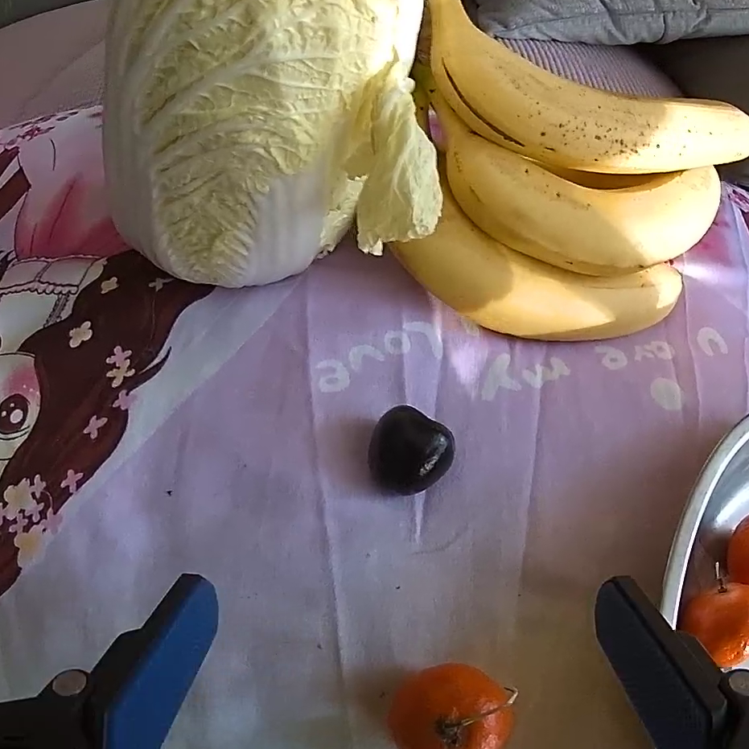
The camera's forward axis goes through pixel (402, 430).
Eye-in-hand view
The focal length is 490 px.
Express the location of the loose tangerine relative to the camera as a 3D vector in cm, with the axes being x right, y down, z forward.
[1.4, 7.8, 12.5]
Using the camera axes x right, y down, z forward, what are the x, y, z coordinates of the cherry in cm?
[0.2, 0.1, 16.5]
